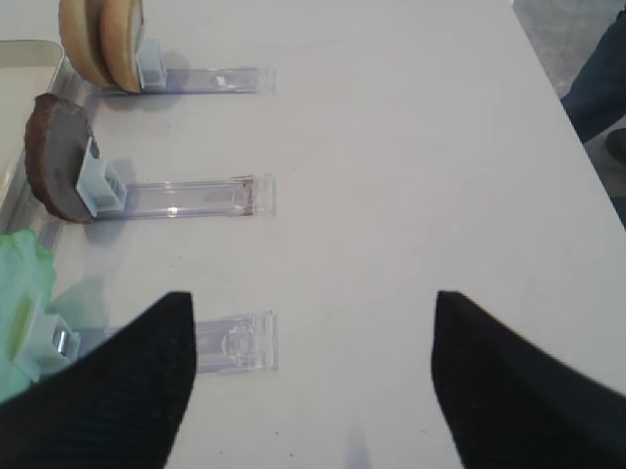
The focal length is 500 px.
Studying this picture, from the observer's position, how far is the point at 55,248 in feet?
1.229

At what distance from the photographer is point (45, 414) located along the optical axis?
6.9cm

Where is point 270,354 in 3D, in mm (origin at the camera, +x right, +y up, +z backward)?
(-28, -78, -326)

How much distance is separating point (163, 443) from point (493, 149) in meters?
0.394

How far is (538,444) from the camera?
72 millimetres

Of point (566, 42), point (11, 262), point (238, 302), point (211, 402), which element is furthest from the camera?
point (566, 42)

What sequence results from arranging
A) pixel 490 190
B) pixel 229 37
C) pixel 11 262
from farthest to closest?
pixel 229 37 > pixel 490 190 > pixel 11 262

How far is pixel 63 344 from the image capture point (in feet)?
1.025

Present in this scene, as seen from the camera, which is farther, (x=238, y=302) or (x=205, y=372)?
(x=238, y=302)

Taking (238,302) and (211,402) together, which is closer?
(211,402)

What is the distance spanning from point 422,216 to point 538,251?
0.088 m

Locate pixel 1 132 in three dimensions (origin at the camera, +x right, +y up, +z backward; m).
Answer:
(-0.277, 0.091, -0.444)

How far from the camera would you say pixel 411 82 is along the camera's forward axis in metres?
0.482

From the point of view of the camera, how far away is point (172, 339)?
0.344 feet

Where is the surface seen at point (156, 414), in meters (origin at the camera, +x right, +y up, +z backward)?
(-0.030, -0.035, -0.097)

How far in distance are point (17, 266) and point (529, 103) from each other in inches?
17.09

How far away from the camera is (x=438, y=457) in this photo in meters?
0.291

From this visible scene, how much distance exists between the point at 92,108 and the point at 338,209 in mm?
258

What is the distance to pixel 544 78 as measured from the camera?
48.4 centimetres

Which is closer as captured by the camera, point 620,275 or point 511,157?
point 620,275

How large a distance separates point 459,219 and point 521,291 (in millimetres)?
71

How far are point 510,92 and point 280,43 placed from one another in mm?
238

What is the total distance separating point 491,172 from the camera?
41.5cm
